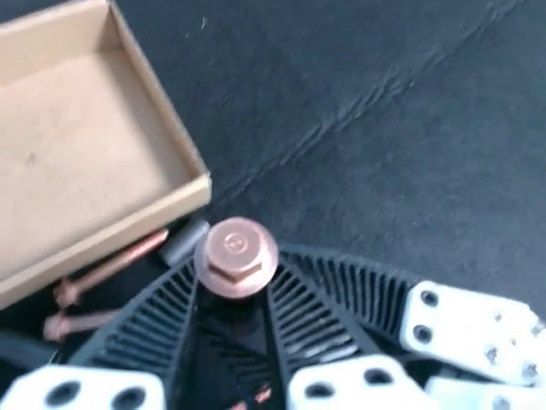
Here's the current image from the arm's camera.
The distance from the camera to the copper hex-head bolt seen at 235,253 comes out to 4.0 inches.
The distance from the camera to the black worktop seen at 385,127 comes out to 12.1 inches.
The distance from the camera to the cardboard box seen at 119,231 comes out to 8.7 inches.
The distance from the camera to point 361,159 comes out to 11.7 inches.
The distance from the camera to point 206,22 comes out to 12.3 inches.
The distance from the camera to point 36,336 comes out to 9.3 inches.
